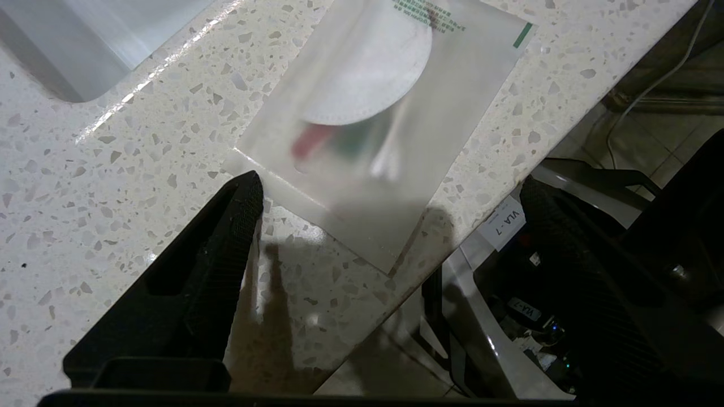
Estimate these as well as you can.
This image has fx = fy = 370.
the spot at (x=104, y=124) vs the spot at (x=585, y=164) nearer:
the spot at (x=104, y=124)
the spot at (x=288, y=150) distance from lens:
13 centimeters
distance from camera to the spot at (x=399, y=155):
13 centimeters
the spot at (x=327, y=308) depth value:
12 centimeters
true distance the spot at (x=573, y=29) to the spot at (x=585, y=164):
77 centimeters
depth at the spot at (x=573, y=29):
14 centimeters
